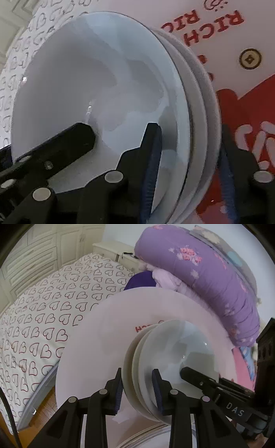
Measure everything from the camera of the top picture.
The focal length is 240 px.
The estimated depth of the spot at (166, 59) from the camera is 3.6 inches.
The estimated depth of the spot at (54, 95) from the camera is 5.8 inches.
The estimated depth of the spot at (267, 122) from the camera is 5.7 inches.
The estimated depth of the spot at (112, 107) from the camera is 5.6 inches.
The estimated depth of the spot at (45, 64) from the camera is 5.4 inches.
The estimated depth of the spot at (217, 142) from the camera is 3.8 inches.
